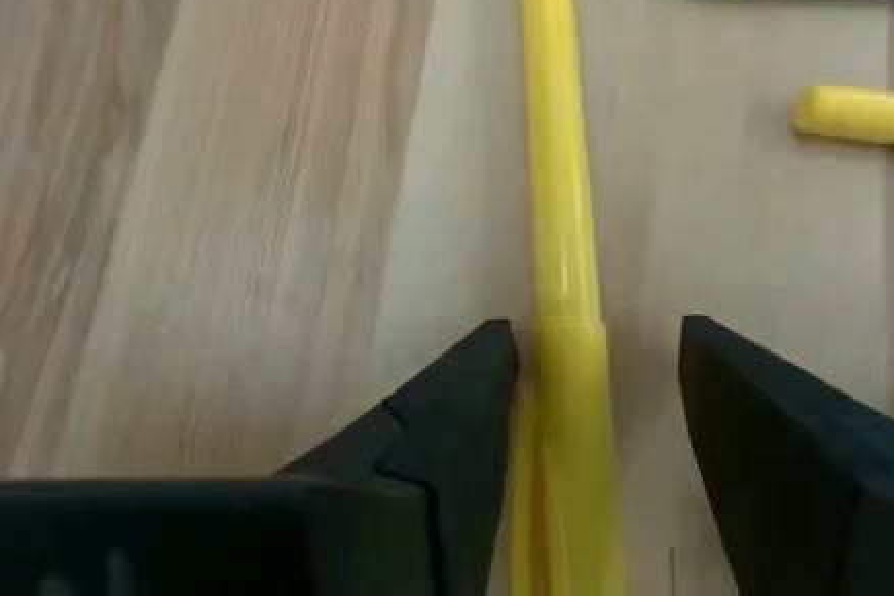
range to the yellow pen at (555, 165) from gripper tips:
1.2 inches
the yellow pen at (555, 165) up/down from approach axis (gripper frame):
up by 1.1 inches
